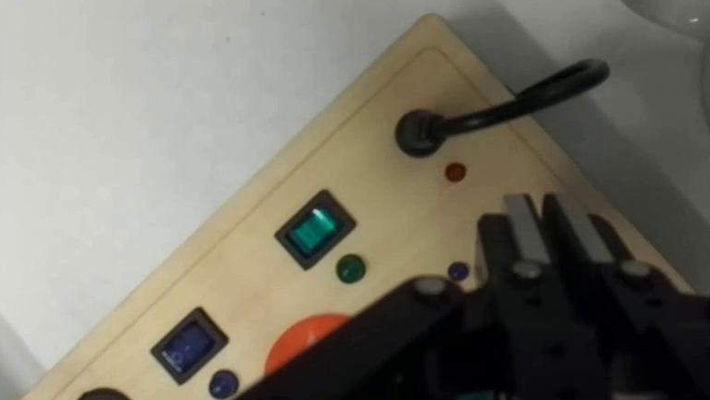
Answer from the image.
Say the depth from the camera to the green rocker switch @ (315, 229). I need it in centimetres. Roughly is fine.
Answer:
The green rocker switch @ (315, 229) sits about 20 centimetres away.
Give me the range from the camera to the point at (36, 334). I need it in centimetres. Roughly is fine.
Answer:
Around 26 centimetres.
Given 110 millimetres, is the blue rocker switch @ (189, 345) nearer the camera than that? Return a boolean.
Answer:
false
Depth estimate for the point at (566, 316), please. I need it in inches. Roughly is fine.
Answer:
The point at (566, 316) sits about 4 inches away.
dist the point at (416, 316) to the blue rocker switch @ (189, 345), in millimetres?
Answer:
~121 millimetres
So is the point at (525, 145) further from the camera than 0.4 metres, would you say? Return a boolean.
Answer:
false
